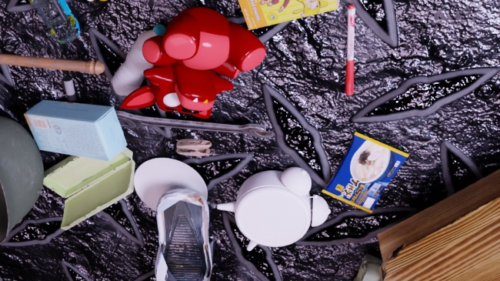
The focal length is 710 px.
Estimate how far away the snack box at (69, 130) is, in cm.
116.3
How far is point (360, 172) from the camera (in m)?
1.102
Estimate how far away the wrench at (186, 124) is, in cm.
113.5
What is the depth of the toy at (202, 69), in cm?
103.0
